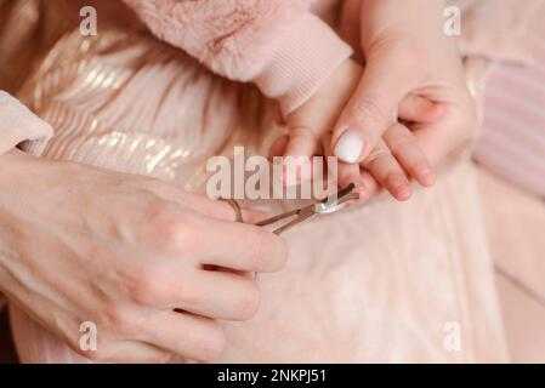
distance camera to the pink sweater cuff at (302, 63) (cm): 46.5
